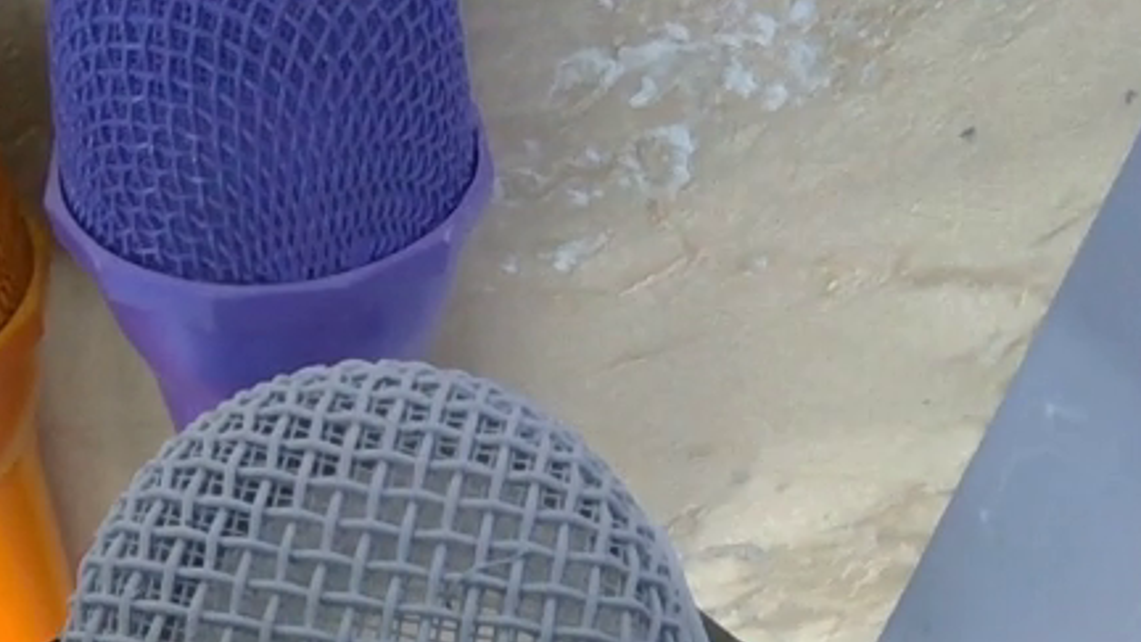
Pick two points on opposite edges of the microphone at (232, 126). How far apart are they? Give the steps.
Real size ≈ 4.4 cm
Opposite edges: (53, 162), (467, 79)
Size in pixels = sqrt((467 - 53)^2 + (162 - 79)^2) = 422 px
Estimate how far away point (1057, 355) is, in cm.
21.7
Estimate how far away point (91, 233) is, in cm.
12.1
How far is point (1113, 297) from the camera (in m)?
0.20
